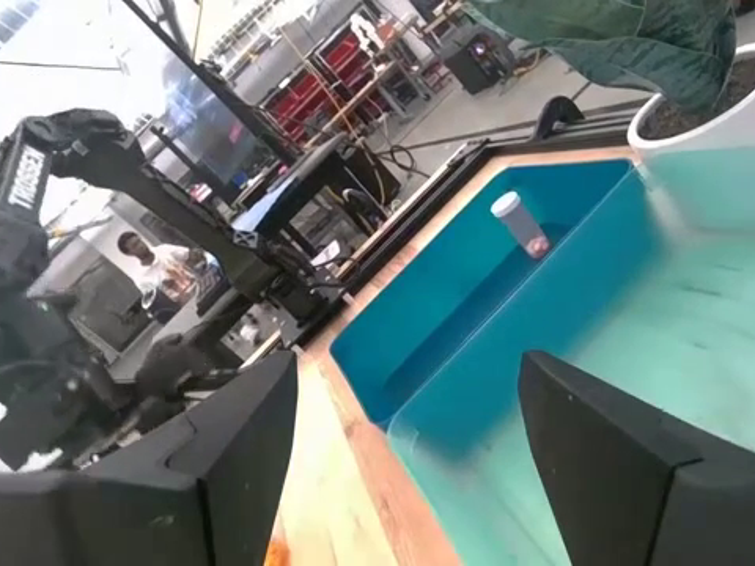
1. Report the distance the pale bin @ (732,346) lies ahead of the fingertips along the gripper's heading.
0.148 m
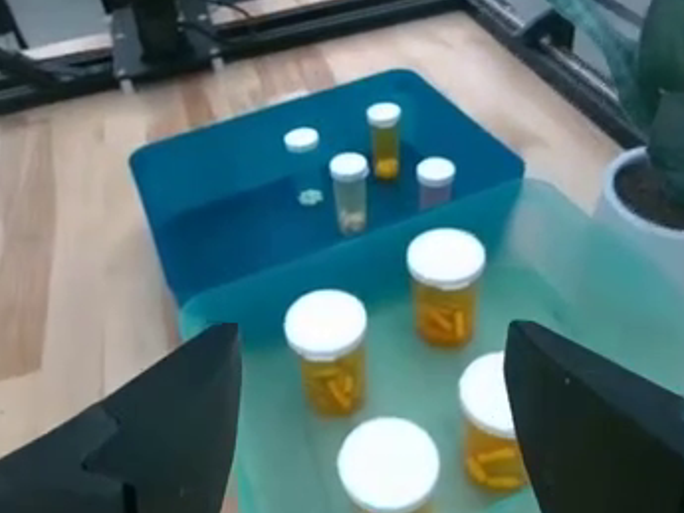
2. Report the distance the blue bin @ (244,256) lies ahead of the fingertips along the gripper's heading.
0.375 m
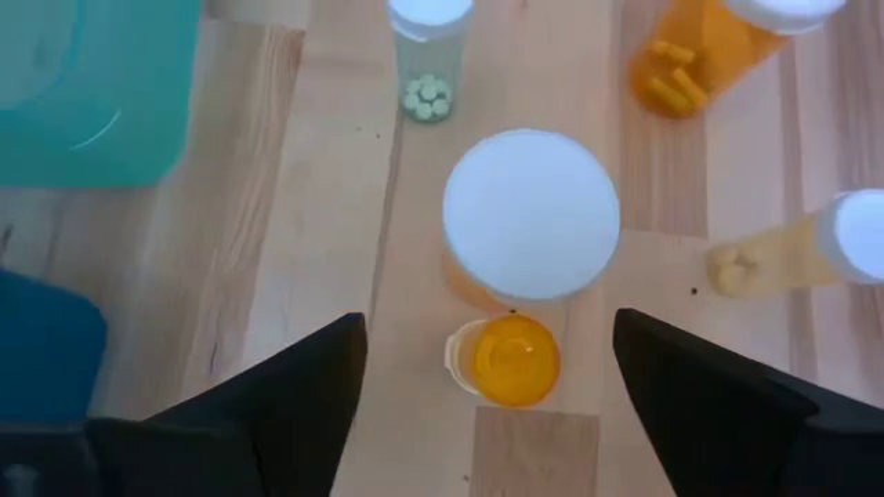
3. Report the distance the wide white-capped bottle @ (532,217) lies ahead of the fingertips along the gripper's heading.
0.011 m
